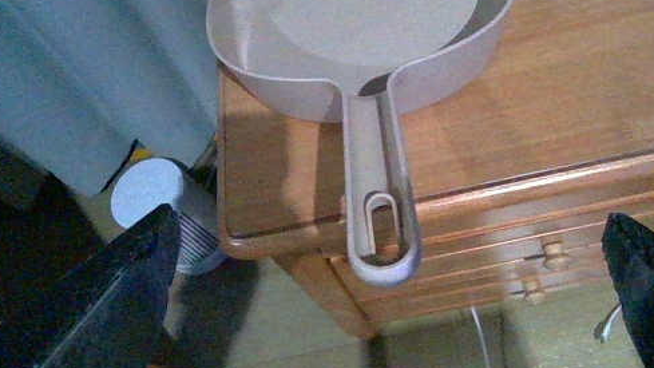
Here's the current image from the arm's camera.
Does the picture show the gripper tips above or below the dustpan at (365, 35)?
below
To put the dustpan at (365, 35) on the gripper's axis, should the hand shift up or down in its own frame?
down
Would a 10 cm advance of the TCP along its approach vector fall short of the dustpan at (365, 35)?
yes
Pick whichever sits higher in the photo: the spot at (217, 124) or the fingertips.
the spot at (217, 124)
